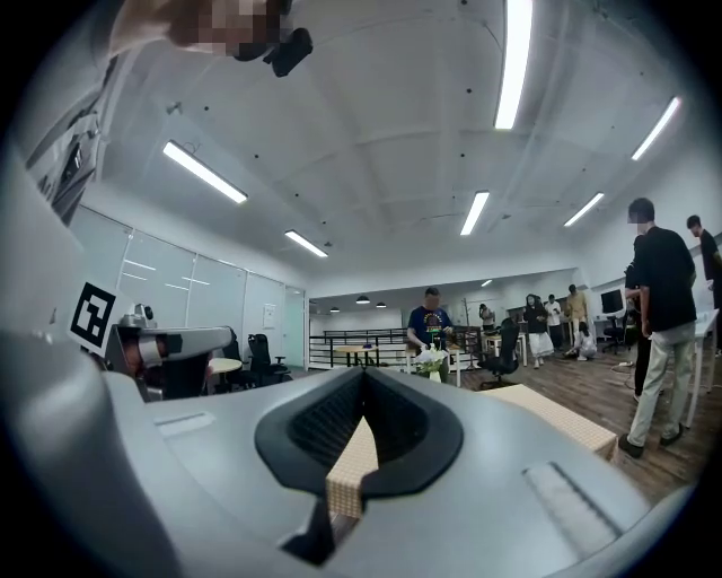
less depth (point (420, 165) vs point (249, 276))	point (420, 165)
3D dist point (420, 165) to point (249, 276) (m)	4.0
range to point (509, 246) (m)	3.6
